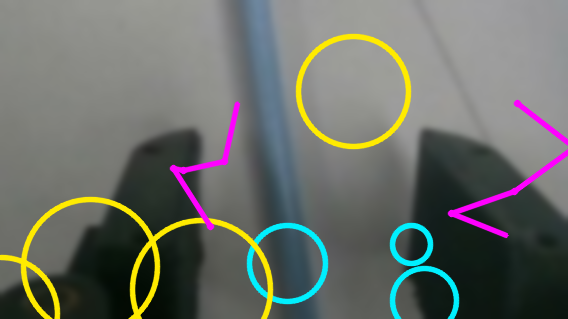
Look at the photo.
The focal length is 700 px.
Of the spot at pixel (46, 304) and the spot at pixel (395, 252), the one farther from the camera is the spot at pixel (395, 252).
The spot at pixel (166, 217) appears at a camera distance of 7 centimeters.
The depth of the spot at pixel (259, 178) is 11 centimeters.
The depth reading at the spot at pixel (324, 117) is 12 centimeters.
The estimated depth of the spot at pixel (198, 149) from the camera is 11 centimeters.
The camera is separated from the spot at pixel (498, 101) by 12 centimeters.
